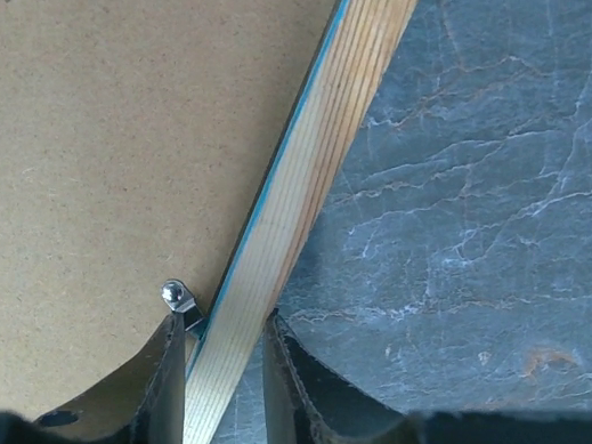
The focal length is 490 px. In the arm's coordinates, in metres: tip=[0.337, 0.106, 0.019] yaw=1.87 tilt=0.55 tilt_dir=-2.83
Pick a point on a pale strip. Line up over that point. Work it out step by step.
Pale strip: at (370, 18)
Going straight down, the gripper lands at: (226, 311)
Gap right in the picture ≈ 0.036 m
Gap up in the picture ≈ 0.084 m
Picture right, in the arm's axes = (cos(yaw), sin(yaw)) = (cos(1.87), sin(1.87)) = (-0.295, 0.956)
Picture up, in the arm's axes = (-sin(yaw), cos(yaw)) = (-0.956, -0.295)
Move = gap right · picture right + gap up · picture up = 0.036 · (-0.295, 0.956) + 0.084 · (-0.956, -0.295) = (-0.091, 0.010) m
Goal = tip + move = (0.337, 0.106) + (-0.091, 0.010) = (0.246, 0.116) m
Distance to move = √((-0.091)² + 0.010²) = 0.092 m
Lined up before moving (within 0.02 m)? 0.092 ≥ 0.02, so no
